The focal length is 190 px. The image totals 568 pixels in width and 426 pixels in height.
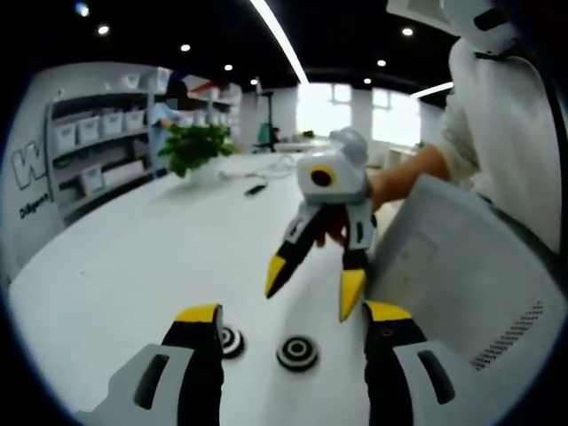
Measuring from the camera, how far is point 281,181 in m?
0.833

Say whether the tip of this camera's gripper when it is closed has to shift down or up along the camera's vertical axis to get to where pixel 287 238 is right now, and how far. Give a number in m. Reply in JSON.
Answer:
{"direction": "up", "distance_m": 0.035}

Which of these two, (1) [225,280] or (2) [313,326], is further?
(1) [225,280]

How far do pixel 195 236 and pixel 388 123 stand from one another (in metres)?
5.645

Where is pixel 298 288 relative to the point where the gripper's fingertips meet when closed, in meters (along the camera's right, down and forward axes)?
(0.011, 0.048, 0.155)

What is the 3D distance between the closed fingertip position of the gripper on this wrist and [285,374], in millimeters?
112

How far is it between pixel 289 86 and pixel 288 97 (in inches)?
14.02

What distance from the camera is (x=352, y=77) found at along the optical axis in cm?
403.0

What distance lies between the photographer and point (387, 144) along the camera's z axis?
456.3cm

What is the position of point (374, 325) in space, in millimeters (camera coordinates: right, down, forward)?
(43, 53, 76)

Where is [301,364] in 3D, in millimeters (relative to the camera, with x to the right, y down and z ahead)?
(12, 146, 147)

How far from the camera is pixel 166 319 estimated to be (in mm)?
196

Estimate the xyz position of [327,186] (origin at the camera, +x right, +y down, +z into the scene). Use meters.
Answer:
(0.041, -0.034, 0.199)

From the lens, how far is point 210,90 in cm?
280.3

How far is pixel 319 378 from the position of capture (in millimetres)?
143

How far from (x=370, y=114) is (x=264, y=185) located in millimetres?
5134

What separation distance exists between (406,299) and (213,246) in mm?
361

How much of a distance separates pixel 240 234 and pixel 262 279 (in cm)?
15.4

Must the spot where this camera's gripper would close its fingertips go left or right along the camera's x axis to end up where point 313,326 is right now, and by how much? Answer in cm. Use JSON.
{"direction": "right", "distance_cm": 2.8}

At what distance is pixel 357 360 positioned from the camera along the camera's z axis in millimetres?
157

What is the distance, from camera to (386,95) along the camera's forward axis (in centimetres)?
400.5

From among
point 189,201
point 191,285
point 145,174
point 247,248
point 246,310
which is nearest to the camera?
point 246,310

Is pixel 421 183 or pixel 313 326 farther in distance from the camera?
pixel 421 183

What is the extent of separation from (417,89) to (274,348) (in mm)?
6329

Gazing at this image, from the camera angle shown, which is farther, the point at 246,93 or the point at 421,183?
the point at 246,93

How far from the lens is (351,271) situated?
17.0 cm

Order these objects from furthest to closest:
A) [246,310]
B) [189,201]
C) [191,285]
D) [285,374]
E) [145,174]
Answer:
1. [145,174]
2. [189,201]
3. [191,285]
4. [246,310]
5. [285,374]
